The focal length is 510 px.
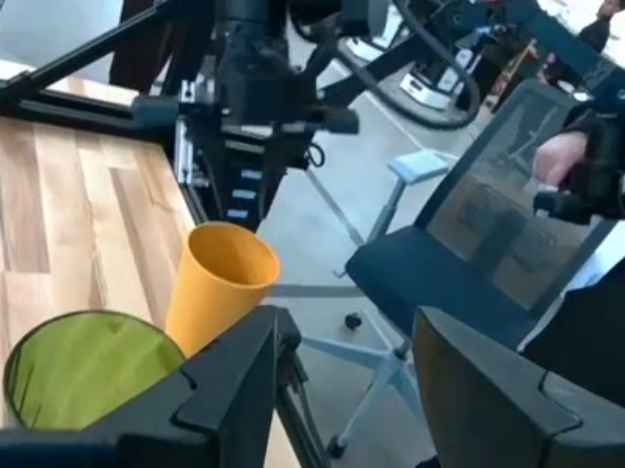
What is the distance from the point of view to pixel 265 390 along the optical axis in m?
0.084

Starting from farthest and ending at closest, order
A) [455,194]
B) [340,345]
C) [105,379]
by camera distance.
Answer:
1. [340,345]
2. [455,194]
3. [105,379]

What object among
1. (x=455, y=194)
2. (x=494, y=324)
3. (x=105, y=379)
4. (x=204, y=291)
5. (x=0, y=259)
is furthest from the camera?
(x=455, y=194)

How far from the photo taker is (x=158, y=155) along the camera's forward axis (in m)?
0.779

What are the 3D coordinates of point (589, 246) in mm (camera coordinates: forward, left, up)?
(1353, -739, -34)

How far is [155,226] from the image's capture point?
2.067 feet

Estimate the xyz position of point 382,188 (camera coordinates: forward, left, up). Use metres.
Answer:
(3.578, -0.493, 0.317)

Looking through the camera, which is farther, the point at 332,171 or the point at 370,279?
the point at 332,171

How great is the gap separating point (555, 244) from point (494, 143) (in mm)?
331

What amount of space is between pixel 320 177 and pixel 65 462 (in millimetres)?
3265

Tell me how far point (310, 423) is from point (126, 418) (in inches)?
17.62

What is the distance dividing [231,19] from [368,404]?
61.85 inches

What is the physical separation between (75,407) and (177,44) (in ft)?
1.958

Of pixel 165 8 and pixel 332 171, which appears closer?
pixel 165 8

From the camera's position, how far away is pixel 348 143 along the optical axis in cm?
398.3

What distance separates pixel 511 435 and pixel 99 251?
54.9 centimetres

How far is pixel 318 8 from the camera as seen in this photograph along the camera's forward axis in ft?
1.241

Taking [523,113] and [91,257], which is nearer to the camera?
[91,257]

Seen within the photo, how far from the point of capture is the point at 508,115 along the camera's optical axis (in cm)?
142.8

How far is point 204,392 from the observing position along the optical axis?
0.221 ft

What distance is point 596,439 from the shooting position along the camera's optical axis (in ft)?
0.186

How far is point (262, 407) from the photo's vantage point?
0.267ft

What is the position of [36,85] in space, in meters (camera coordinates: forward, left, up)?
(0.690, 0.377, 0.203)
